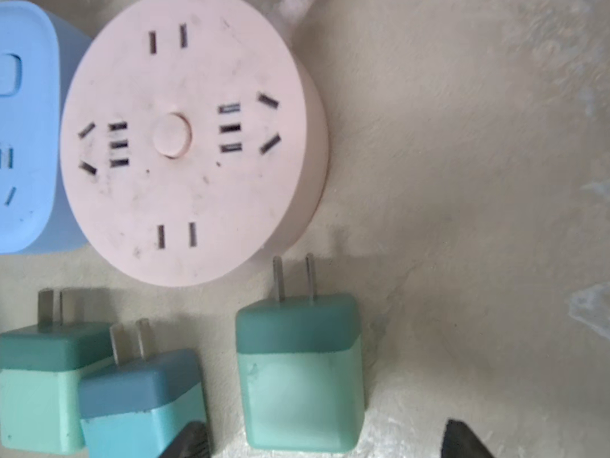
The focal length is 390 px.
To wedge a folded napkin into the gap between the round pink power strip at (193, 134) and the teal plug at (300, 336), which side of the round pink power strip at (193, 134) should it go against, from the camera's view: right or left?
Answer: right
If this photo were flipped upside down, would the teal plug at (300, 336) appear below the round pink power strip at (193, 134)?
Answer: no
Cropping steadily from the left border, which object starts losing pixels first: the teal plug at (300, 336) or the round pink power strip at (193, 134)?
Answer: the round pink power strip
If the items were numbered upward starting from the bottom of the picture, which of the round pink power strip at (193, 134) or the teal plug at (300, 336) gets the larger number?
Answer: the round pink power strip
